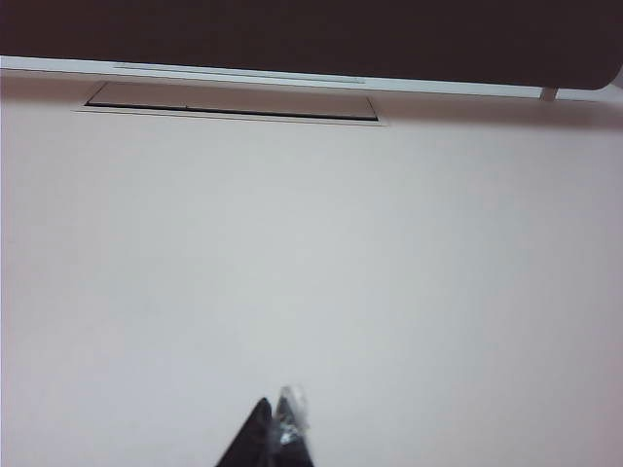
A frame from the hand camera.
From the surface at column 276, row 376 to the surface at column 96, row 382 it is 96 millimeters.
Measured point to point, the surface at column 499, row 349 and the surface at column 111, row 313 are 245 millimeters apart.
The camera depth at the surface at column 499, row 349 is 280 millimeters.
Going straight from the surface at column 517, row 222 to the surface at column 359, row 324 covers 210 millimeters.
In camera coordinates, the surface at column 276, row 376 has a depth of 251 millimeters.
The distance between the lens and the surface at column 501, row 390 is 255 millimeters.
The camera depth at the surface at column 111, row 313 is 280 millimeters.
